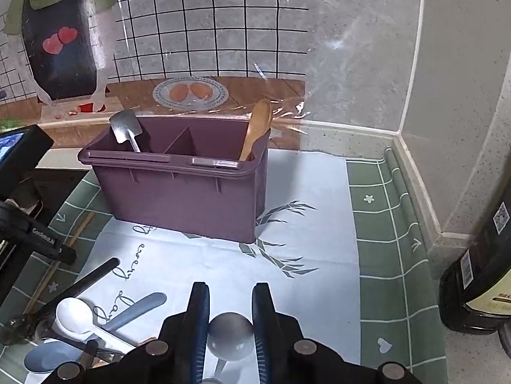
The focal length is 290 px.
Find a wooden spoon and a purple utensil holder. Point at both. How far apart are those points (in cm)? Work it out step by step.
Wooden spoon: pixel (261, 114), depth: about 27.7 cm
Purple utensil holder: pixel (156, 185), depth: about 28.9 cm
Offset in the image plane: about 12.7 cm
Depth offset = 28.9 - 27.7 = 1.2 cm
Straight-line distance = sqrt(offset in the image plane^2 + depth offset^2) = sqrt(12.7^2 + 1.2^2) = 12.8 cm
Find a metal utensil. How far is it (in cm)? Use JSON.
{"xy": [124, 125], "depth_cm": 32.2}
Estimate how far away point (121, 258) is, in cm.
30.9
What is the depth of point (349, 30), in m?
0.292
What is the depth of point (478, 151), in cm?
17.5
